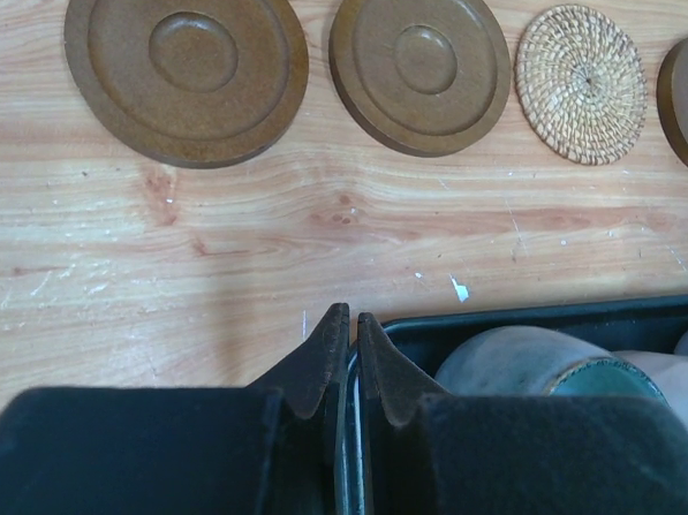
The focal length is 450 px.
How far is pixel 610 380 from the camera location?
18.1 centimetres

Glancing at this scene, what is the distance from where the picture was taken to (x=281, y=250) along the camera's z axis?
0.755 feet

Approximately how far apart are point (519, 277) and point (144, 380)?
212 millimetres

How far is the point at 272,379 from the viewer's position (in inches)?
3.38

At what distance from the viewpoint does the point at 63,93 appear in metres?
0.21

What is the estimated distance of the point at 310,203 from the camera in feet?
0.78

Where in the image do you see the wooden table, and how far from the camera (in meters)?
[209, 237], 0.220 meters

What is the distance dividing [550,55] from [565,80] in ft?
0.06

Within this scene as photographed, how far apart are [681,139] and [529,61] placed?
0.13 metres

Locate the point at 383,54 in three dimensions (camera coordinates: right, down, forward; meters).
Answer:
(0.022, -0.111, 0.246)

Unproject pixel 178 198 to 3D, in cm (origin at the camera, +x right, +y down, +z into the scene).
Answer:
(-8.0, -2.8, 21.8)

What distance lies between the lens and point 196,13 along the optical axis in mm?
219

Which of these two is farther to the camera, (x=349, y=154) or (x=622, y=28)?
(x=622, y=28)

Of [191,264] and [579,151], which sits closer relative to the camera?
[191,264]

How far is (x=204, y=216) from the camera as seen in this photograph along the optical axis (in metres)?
0.22

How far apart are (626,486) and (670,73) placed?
379mm

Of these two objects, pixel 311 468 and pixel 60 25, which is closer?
pixel 311 468

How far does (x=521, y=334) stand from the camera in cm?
20.8
